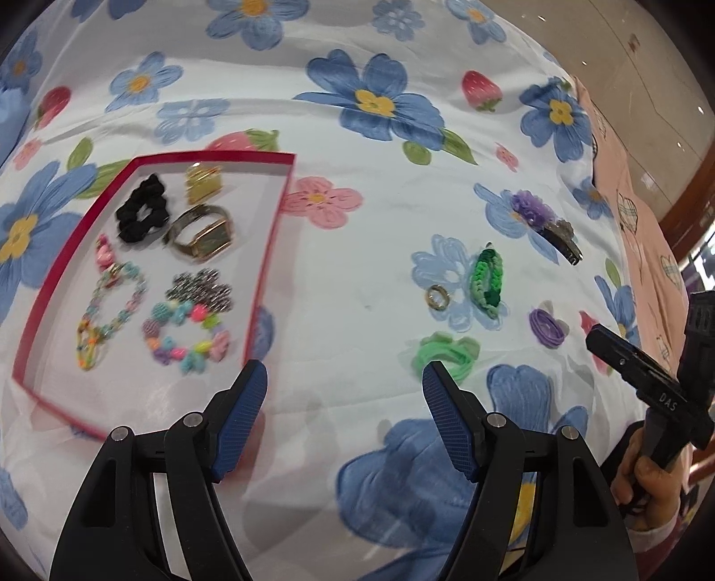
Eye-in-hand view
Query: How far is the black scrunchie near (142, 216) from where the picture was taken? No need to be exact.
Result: The black scrunchie near (142, 216) sits about 8 in away.
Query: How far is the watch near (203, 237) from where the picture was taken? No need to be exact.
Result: The watch near (203, 237) sits about 8 in away.
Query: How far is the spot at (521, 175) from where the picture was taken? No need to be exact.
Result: The spot at (521, 175) sits about 19 in away.
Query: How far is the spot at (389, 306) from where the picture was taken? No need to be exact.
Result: The spot at (389, 306) sits about 8 in away.
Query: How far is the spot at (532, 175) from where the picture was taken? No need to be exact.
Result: The spot at (532, 175) sits about 19 in away.
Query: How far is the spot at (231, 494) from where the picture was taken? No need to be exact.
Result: The spot at (231, 494) sits about 4 in away.
